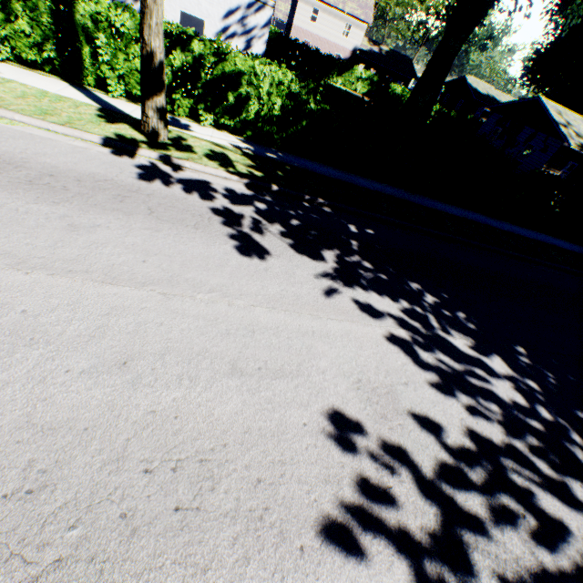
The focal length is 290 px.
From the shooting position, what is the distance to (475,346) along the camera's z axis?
18.7ft

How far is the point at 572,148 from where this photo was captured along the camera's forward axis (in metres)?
23.2

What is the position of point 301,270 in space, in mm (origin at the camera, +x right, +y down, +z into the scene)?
(205, -419, 5703)

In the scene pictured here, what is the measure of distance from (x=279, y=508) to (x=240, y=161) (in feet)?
26.7

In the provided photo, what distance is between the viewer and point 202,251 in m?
5.14

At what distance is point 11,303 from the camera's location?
3385 mm

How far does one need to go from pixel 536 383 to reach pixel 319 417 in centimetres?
469

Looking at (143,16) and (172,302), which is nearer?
(172,302)

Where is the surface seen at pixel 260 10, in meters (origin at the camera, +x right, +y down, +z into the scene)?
(-1.09, -9.75, 10.11)

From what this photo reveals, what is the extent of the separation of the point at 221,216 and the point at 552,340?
8.16 m

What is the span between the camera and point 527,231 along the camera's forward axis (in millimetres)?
13242

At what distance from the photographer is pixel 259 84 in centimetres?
972

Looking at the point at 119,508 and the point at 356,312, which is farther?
the point at 356,312

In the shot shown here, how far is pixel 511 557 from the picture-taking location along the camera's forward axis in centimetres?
314

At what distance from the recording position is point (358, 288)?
231 inches

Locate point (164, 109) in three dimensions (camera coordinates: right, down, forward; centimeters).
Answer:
(-315, -450, 722)

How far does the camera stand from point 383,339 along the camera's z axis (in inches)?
197

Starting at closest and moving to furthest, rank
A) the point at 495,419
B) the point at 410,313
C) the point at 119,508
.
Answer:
the point at 119,508, the point at 495,419, the point at 410,313

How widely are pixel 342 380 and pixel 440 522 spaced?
1.81 metres

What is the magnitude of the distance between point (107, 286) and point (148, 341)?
1081mm

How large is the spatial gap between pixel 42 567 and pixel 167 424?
1206 millimetres

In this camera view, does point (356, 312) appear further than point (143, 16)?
No

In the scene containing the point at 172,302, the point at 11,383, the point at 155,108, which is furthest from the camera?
the point at 155,108
